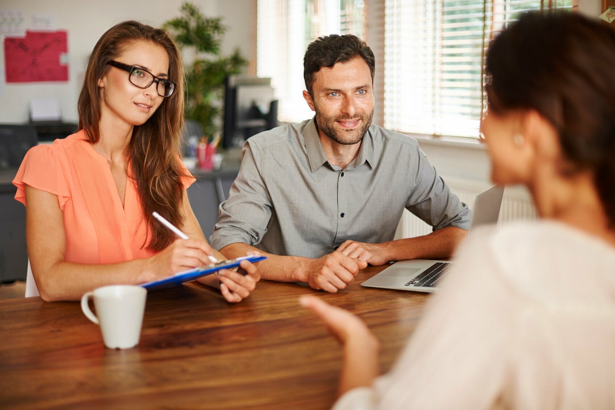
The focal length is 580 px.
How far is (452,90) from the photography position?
3721mm

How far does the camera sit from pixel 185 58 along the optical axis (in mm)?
6543

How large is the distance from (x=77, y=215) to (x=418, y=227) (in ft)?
9.20

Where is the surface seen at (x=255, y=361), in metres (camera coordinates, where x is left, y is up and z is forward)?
(0.09, -0.26, 0.96)

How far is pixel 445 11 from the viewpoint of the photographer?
12.2 feet

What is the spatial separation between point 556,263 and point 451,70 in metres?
3.32

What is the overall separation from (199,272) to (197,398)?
0.34 m

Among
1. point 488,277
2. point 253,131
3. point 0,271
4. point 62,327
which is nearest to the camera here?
point 488,277

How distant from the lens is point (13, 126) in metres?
3.86

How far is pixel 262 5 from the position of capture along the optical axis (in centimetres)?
632

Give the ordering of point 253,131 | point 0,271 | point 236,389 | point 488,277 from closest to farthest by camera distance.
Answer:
point 488,277 < point 236,389 < point 0,271 < point 253,131

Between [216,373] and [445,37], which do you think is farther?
[445,37]

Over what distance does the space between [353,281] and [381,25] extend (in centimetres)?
326

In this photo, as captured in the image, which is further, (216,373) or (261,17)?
(261,17)

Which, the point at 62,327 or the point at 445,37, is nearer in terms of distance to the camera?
the point at 62,327

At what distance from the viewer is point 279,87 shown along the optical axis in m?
6.10

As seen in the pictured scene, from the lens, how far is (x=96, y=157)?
5.14 ft

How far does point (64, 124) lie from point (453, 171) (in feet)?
13.0

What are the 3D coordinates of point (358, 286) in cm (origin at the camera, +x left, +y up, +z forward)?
(-12, -20, 140)

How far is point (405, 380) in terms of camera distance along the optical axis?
23.8 inches

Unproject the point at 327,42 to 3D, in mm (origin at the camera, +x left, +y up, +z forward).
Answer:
(-63, 526, 1859)

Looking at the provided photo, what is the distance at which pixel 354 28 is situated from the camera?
473 centimetres

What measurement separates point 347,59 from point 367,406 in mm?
1348
